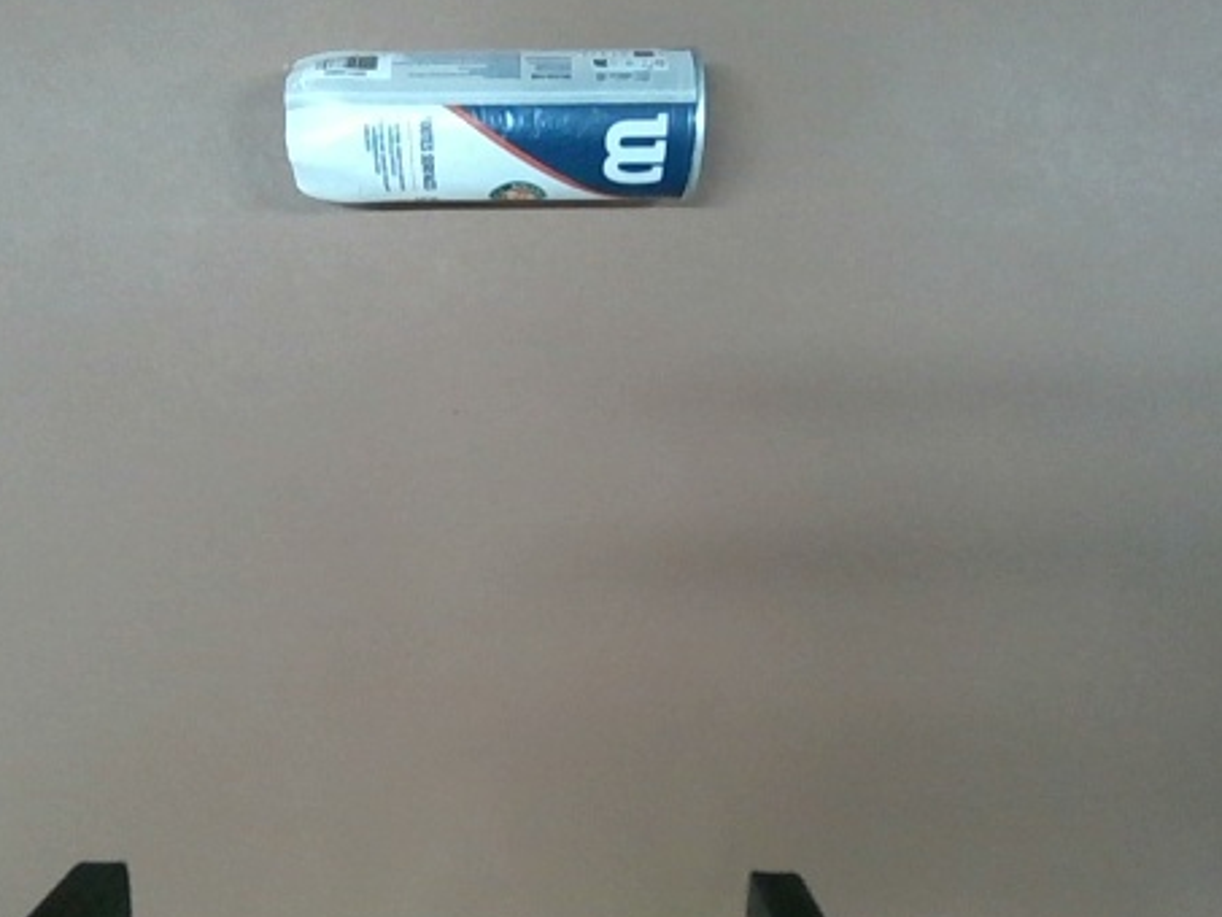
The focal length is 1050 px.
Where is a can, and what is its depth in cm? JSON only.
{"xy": [381, 125], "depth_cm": 51.7}
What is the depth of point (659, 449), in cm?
63.5
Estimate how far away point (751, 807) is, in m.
0.700
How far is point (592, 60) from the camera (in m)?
0.524
